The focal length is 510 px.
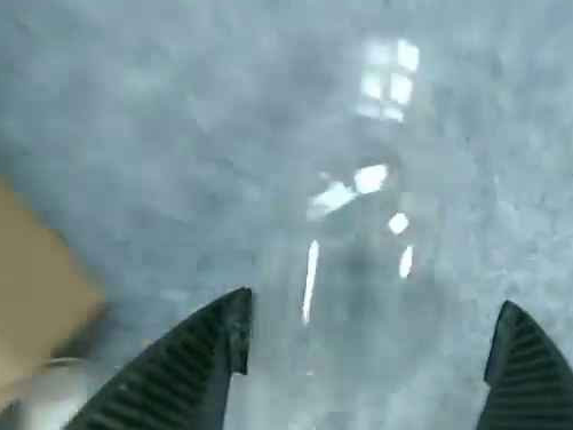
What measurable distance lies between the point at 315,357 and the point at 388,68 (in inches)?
3.00

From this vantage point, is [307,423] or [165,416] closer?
[165,416]

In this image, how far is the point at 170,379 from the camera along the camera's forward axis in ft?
0.313

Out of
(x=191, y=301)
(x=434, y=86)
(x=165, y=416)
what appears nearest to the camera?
(x=165, y=416)

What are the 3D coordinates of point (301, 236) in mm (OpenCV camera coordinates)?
(4, 5, 129)

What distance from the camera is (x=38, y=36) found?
124 millimetres

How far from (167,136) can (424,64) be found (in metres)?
0.063

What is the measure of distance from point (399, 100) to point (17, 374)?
0.330ft

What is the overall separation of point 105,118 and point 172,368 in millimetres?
64

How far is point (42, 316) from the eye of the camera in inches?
4.77

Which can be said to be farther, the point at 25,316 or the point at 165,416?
the point at 25,316

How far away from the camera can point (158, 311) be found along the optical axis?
13.9cm

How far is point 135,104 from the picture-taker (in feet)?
0.410

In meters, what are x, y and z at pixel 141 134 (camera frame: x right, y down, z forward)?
(-0.035, -0.020, 0.127)

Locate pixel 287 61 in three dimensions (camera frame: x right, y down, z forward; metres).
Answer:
(0.000, -0.035, 0.118)

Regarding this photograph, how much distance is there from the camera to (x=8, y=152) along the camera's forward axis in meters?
0.132

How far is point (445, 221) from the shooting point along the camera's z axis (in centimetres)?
12.4

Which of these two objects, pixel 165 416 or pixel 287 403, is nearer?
pixel 165 416

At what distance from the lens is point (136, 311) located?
0.140 m

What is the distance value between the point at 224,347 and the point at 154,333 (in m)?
0.040

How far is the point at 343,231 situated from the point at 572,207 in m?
0.054

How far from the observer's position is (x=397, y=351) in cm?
13.5

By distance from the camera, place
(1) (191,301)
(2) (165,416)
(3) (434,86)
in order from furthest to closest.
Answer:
(1) (191,301) → (3) (434,86) → (2) (165,416)
